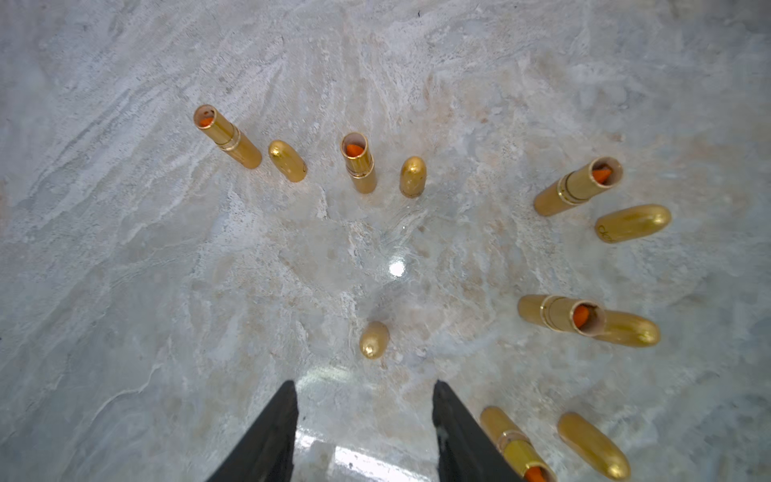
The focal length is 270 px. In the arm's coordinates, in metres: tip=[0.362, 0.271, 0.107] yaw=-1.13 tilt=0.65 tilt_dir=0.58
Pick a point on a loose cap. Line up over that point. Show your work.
Loose cap: pixel (374, 339)
Going straight down, the gripper lands at: (382, 354)
Gap right in the image ≈ -0.004 m
Gap up in the image ≈ 0.008 m
Image right, in the arm's axes = (cos(yaw), sin(yaw)) = (cos(-1.13), sin(-1.13)) = (0.427, -0.904)
Image up, in the arm's axes = (-sin(yaw), cos(yaw)) = (0.904, 0.427)
Move = gap right × image right + gap up × image up = -0.004 × (0.427, -0.904) + 0.008 × (0.904, 0.427) = (0.006, 0.007) m
Target = tip + move = (0.362, 0.271) + (0.006, 0.007) = (0.368, 0.278) m
Distance to move = √(0.006² + 0.007²) = 0.009 m
Already lined up (within 0.02 m)? 0.009 < 0.02, so yes
